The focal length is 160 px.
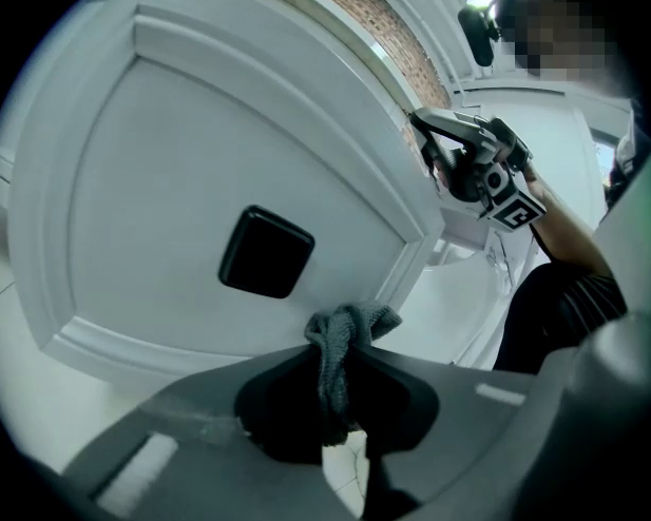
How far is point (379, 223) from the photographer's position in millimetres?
107

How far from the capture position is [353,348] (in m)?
0.088

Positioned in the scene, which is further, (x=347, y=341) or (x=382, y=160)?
(x=347, y=341)

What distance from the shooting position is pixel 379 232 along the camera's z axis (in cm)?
11.0

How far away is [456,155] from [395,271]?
0.548ft

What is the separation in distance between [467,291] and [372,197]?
524mm

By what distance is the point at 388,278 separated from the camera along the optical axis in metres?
0.134

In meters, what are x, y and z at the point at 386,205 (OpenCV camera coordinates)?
(0.040, -0.036, 0.096)

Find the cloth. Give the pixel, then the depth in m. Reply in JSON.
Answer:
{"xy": [342, 336], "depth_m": 0.096}

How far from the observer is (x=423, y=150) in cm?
15.2

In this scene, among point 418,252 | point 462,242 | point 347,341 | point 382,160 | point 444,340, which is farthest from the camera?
point 462,242

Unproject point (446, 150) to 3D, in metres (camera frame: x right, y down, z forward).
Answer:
(0.143, -0.130, 0.138)

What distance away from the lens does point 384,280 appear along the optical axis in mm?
133

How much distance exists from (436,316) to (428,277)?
0.126 meters

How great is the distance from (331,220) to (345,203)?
1.4cm

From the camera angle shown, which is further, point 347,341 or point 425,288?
point 425,288

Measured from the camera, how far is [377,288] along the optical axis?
131 mm

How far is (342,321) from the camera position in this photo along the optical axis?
104 mm
